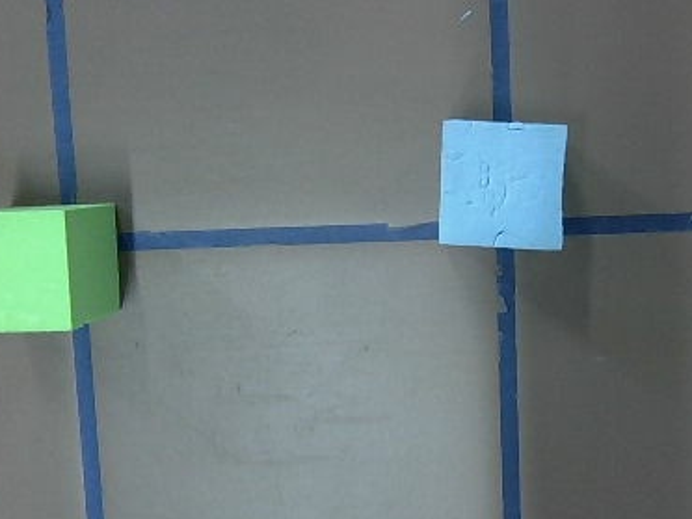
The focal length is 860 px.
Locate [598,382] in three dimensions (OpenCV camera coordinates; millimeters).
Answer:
(138, 67, 460)

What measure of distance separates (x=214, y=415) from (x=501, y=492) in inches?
6.56

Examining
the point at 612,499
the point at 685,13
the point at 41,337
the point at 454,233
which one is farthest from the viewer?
the point at 41,337

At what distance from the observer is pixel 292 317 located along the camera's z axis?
0.48m

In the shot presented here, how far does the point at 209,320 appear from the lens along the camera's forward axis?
488mm

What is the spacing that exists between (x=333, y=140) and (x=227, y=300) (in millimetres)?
106

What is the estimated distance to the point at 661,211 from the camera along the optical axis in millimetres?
446

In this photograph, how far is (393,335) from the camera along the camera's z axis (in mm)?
474

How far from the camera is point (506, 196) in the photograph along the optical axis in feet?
1.31

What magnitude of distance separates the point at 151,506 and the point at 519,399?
0.22 m

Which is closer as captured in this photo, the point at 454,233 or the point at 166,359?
the point at 454,233

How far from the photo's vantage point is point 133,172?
485 mm

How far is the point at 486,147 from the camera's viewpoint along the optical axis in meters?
0.40

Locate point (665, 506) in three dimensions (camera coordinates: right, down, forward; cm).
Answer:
(17.6, 13.7, 46.2)

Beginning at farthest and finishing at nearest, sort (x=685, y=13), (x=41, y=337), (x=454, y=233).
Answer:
1. (x=41, y=337)
2. (x=685, y=13)
3. (x=454, y=233)

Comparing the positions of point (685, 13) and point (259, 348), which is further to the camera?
point (259, 348)

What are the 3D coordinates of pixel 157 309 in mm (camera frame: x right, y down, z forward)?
(-105, 28, 491)

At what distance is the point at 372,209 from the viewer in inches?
18.43

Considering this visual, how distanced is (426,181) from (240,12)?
5.27 inches

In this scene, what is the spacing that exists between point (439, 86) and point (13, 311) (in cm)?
24.5

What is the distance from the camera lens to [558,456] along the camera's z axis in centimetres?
46.8

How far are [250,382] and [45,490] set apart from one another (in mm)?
137

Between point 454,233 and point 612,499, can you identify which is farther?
point 612,499
